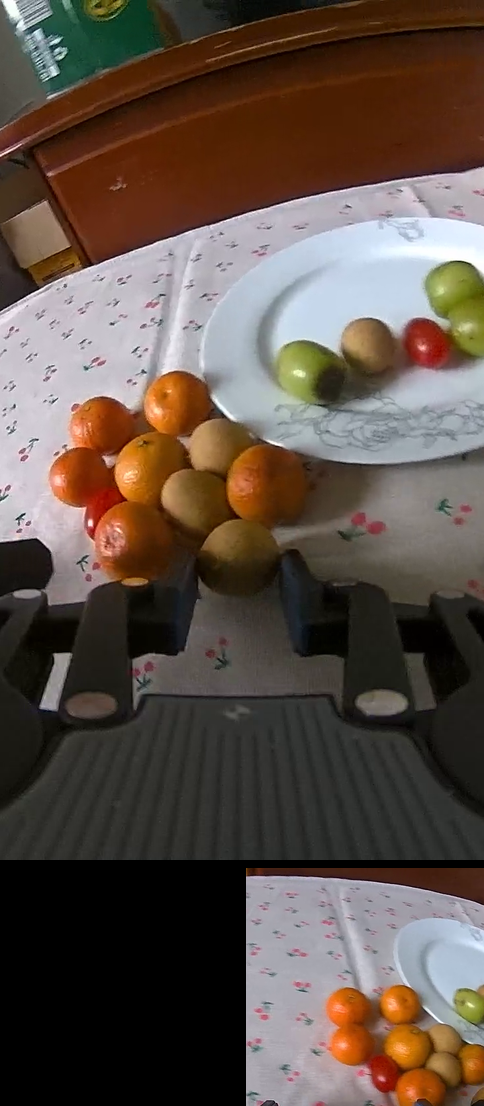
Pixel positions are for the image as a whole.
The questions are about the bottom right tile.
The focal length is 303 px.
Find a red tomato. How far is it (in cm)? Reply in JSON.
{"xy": [384, 1073], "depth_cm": 19.8}
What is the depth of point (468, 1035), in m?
0.235
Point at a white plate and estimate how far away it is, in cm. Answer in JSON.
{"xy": [412, 947], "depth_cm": 29.6}
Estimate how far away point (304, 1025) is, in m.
0.226
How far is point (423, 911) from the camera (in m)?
0.370
